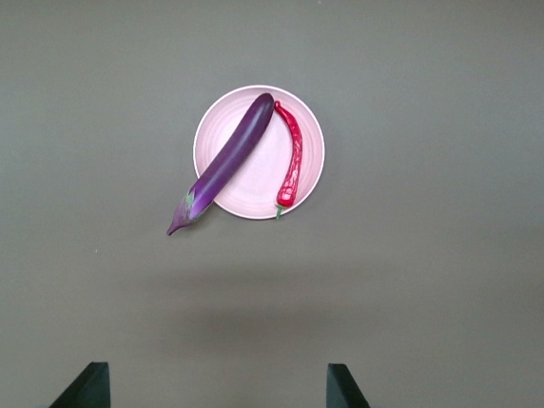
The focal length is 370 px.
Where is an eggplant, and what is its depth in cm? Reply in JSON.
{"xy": [244, 138], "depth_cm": 54.0}
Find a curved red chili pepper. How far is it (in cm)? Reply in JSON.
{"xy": [287, 194], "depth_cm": 55.8}
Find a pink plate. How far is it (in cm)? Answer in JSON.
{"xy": [249, 195], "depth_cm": 58.1}
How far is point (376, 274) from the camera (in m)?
0.594
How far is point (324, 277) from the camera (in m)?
0.599
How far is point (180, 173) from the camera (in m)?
0.588
